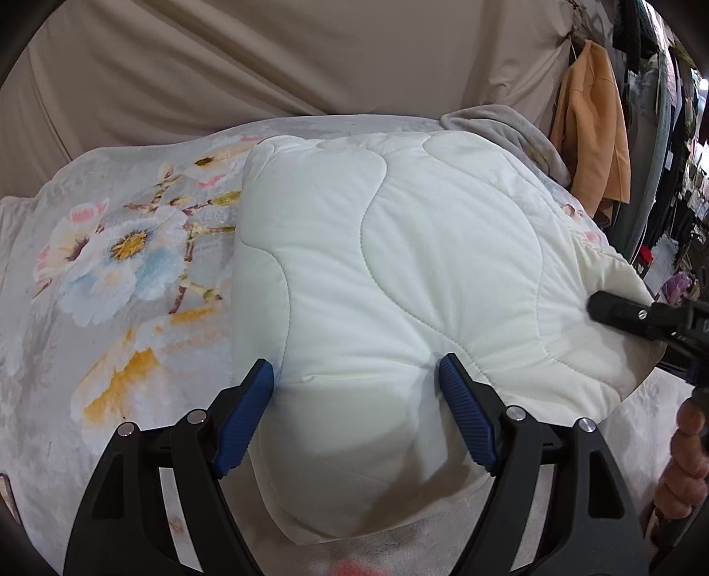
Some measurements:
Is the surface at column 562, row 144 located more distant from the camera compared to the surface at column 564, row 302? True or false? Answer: true
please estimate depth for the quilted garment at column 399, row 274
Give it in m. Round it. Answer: 0.13
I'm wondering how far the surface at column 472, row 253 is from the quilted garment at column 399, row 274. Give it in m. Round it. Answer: 0.04
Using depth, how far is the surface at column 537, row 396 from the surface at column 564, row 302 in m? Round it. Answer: 0.06
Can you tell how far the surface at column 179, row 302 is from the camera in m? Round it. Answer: 0.22
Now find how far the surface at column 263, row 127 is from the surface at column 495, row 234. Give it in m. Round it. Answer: 0.50
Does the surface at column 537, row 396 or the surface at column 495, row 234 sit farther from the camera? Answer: surface at column 495, row 234
